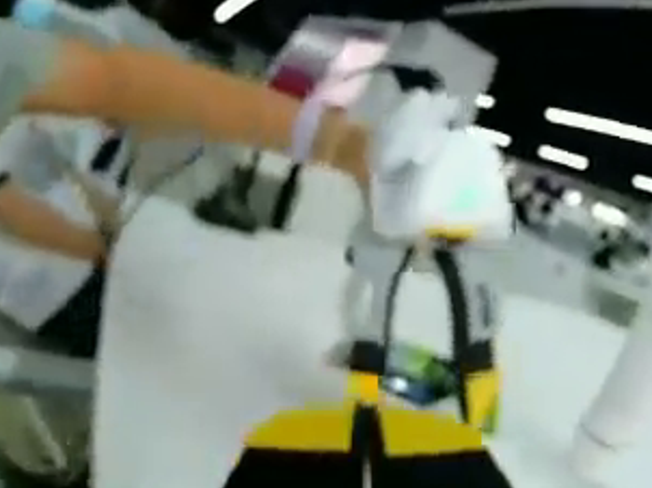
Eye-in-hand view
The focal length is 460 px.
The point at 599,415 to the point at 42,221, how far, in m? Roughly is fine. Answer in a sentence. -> Taking depth into account, the point at 599,415 and the point at 42,221 are 0.83 m apart.
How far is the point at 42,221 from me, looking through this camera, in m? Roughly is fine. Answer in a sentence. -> In this image, the depth of the point at 42,221 is roughly 0.69 m.
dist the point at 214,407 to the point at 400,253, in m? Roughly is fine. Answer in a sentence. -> The distance from the point at 214,407 to the point at 400,253 is 0.15 m.
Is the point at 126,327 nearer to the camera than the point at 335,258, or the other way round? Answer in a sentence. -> Between the point at 335,258 and the point at 126,327, the one that comes first in depth is the point at 126,327.
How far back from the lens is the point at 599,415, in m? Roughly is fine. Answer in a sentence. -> The point at 599,415 appears at a camera distance of 0.30 m.
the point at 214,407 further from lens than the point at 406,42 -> No
